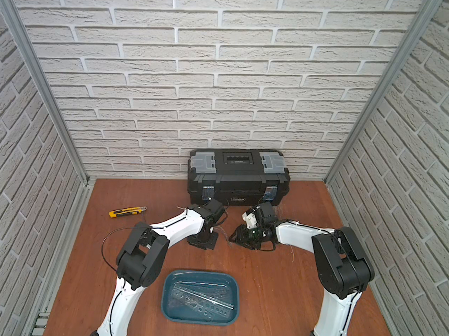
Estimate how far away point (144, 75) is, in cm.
89.1
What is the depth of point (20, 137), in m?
0.807
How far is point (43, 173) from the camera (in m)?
0.937
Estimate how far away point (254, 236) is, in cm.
87.6
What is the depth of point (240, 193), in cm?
104.1
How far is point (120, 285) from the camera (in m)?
0.602
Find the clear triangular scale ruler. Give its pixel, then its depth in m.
(206, 306), 0.854 m
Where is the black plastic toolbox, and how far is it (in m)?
(255, 177), 1.007 m
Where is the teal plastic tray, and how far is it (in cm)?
(189, 296), 87.2 cm
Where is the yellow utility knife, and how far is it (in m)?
(126, 211), 1.104 m
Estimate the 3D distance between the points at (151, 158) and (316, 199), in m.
0.779
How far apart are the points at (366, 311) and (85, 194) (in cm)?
120.2
